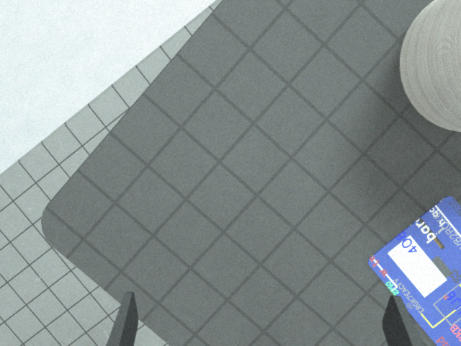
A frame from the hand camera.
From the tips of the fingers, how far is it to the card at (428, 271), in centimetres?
12.4
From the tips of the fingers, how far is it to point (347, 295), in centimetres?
10.2
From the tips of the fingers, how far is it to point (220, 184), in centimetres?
8.9
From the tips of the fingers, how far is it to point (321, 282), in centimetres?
9.4
